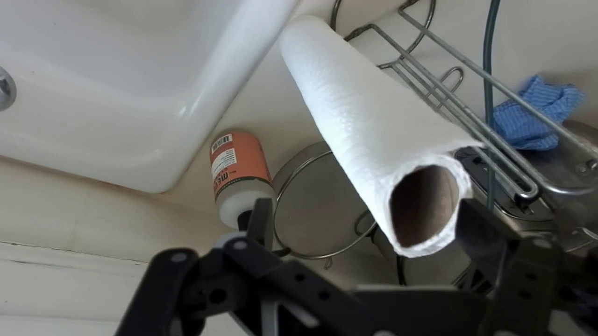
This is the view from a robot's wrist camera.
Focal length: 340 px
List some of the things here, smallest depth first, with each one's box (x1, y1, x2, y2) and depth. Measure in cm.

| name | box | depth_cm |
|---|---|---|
| orange and white bottle | [210, 130, 276, 231] | 35.9 |
| white sink | [0, 0, 297, 193] | 36.4 |
| blue cloth | [494, 75, 585, 150] | 53.0 |
| round metal sieve | [273, 142, 376, 259] | 55.8 |

